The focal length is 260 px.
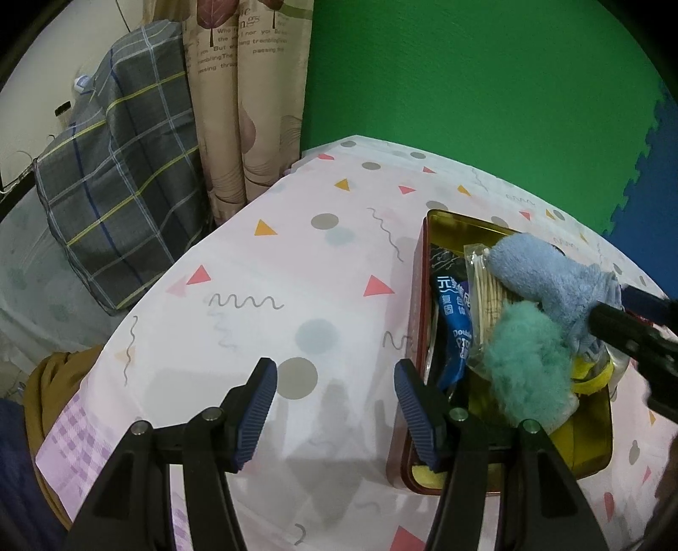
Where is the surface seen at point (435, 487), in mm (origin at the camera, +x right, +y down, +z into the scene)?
(50, 96, 94)

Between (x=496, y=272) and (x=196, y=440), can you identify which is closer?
(x=196, y=440)

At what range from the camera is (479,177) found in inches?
15.65

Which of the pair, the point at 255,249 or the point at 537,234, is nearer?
the point at 255,249

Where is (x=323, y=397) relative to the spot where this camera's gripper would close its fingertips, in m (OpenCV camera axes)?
(-0.007, 0.037, 0.035)

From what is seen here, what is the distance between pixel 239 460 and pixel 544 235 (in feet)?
1.480

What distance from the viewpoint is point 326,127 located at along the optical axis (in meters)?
0.535

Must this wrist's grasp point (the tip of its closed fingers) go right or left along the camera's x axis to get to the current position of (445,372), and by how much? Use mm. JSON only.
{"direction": "right", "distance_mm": 67}

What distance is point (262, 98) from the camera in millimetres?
311

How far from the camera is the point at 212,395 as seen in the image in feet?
0.539

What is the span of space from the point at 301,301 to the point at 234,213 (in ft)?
1.068

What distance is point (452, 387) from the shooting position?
13.4cm

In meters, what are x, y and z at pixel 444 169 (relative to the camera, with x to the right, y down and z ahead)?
(0.198, -0.220, 0.401)

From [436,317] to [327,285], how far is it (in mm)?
102

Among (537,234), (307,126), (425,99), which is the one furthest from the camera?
(307,126)

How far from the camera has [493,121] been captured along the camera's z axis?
348 millimetres

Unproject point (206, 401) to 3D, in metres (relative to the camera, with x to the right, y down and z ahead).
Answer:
(-0.093, 0.080, 0.161)

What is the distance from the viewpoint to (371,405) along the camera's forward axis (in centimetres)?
16.3

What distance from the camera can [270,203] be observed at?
314mm

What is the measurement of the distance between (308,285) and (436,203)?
22.0 cm

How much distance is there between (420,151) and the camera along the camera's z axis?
1.487 ft

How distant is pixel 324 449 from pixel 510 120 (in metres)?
0.575

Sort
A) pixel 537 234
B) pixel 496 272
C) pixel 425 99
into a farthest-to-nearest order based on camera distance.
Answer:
pixel 425 99 → pixel 537 234 → pixel 496 272

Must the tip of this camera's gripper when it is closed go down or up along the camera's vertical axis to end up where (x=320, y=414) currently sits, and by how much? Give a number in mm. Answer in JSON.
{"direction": "down", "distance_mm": 46}

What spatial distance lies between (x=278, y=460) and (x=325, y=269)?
16.7 cm

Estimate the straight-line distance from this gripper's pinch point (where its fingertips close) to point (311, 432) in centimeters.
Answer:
6.1
